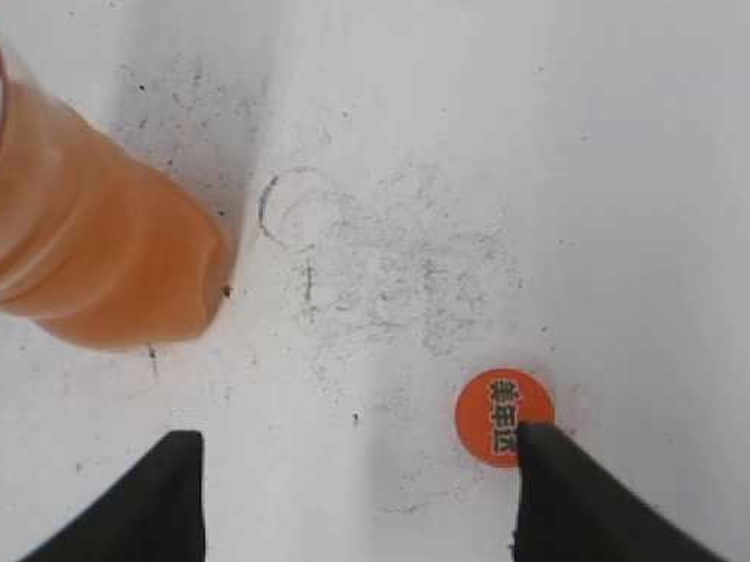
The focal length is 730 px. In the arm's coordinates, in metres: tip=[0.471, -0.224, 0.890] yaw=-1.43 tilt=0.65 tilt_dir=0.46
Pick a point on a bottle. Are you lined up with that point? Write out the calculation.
Bottle: pixel (20, 213)
Where the gripper would land if lowered vertically: (438, 477)
Gap right in the image ≈ -0.074 m
Gap up in the image ≈ 0.056 m
Image right, in the arm's axes = (cos(yaw), sin(yaw)) = (cos(-1.43), sin(-1.43)) = (0.140, -0.990)
Image up, in the arm's axes = (-sin(yaw), cos(yaw)) = (0.990, 0.140)
Move = gap right × image right + gap up × image up = -0.074 × (0.140, -0.990) + 0.056 × (0.990, 0.140) = (0.045, 0.081) m
Target = tip + move = (0.471, -0.224) + (0.045, 0.081) = (0.516, -0.143) m
Length of the move = √(0.045² + 0.081²) = 0.093 m
Lined up (within 0.02 m)? 0.093 ≥ 0.02, so no
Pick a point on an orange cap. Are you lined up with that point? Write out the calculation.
Orange cap: pixel (500, 400)
Where the gripper would land if lowered vertically: (438, 477)
Gap right in the image ≈ 0.020 m
Gap up in the image ≈ 0.022 m
Image right, in the arm's axes = (cos(yaw), sin(yaw)) = (cos(-1.43), sin(-1.43)) = (0.140, -0.990)
Image up, in the arm's axes = (-sin(yaw), cos(yaw)) = (0.990, 0.140)
Move = gap right × image right + gap up × image up = 0.020 × (0.140, -0.990) + 0.022 × (0.990, 0.140) = (0.025, -0.017) m
Target = tip + move = (0.471, -0.224) + (0.025, -0.017) = (0.496, -0.241) m
Length of the move = √(0.025² + (-0.017)²) = 0.030 m
Lined up (within 0.02 m)? 0.030 ≥ 0.02, so no
